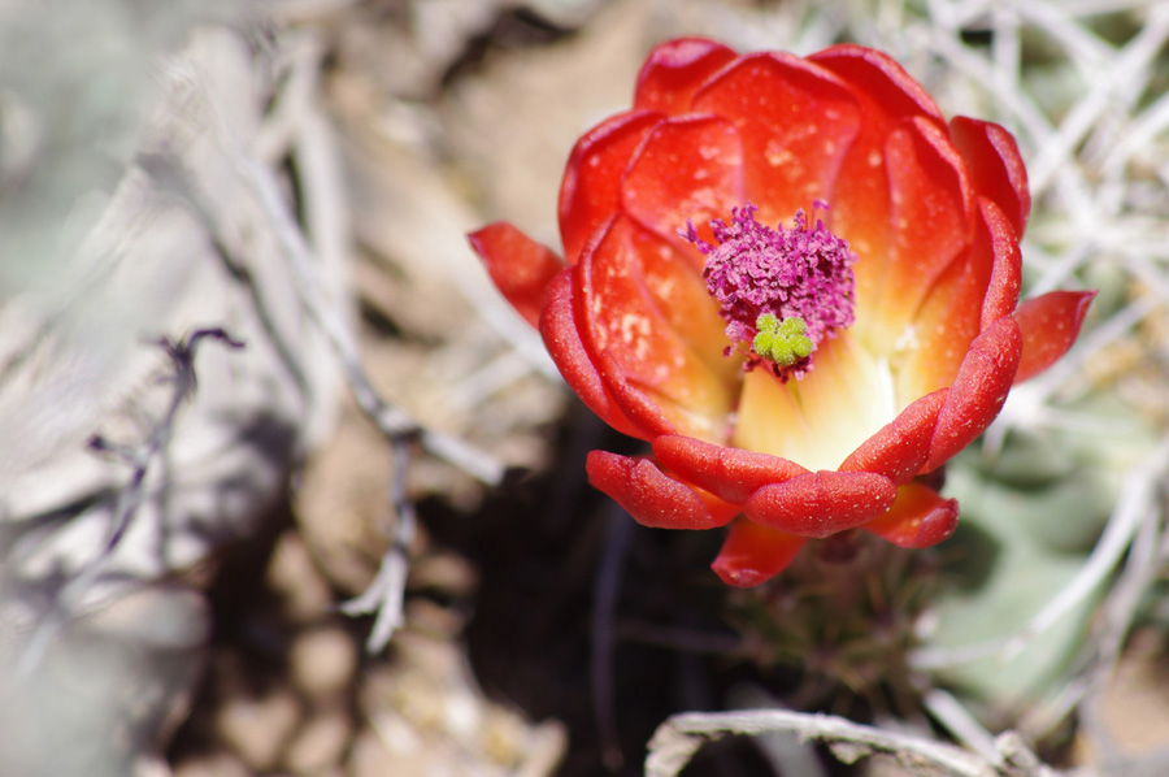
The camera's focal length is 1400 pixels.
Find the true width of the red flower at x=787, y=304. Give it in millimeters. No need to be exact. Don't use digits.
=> Forty-four millimetres
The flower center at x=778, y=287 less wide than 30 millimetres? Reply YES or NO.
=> YES
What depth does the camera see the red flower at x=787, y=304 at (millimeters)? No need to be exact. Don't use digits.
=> One hundred nineteen millimetres
